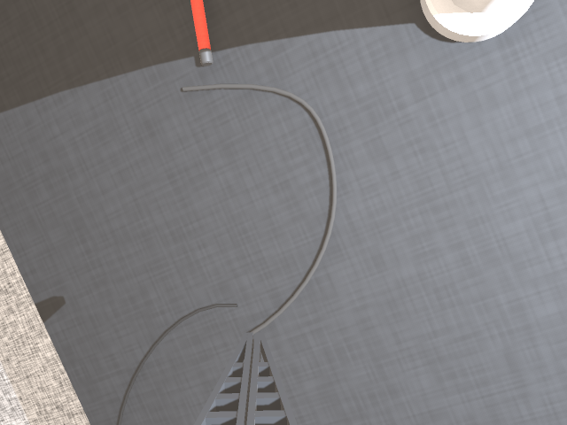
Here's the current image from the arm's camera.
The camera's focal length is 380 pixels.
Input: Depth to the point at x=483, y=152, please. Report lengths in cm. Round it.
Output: roughly 34 cm
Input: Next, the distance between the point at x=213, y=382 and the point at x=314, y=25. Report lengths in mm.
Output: roughly 380 mm
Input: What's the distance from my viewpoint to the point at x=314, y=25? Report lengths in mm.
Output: roughly 355 mm
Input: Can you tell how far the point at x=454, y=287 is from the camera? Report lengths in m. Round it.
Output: roughly 0.36 m
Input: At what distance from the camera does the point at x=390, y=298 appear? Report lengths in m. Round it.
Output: roughly 0.37 m
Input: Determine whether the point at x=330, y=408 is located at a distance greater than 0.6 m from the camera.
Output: no
